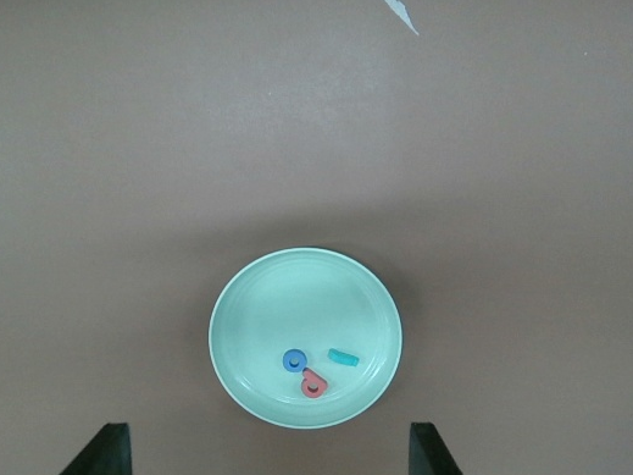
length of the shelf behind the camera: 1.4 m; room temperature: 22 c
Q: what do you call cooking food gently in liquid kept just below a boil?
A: simmering
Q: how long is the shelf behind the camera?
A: the shelf behind the camera is 1.4 m long.
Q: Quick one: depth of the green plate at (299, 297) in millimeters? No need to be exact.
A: Approximately 493 mm
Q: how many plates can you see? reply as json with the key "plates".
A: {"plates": 1}
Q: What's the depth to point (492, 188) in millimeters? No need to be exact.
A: Approximately 482 mm
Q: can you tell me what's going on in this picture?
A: a few small colourful plastic pieces sit on a round mint-coloured dish on a plain greyish-brown surface, with dark gripper tips at the bottom edge.
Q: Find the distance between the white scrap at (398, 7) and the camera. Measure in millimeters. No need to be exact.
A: Approximately 452 mm
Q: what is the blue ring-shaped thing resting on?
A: a light teal plate
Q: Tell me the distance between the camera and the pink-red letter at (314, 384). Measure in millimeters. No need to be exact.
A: Approximately 506 mm
